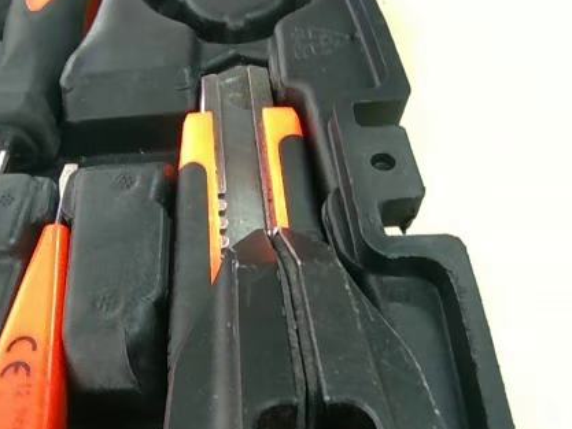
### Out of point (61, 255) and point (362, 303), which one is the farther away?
Point (61, 255).

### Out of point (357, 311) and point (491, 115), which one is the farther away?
Point (491, 115).

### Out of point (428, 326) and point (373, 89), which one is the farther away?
Point (373, 89).

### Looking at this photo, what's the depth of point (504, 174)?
14.3cm.

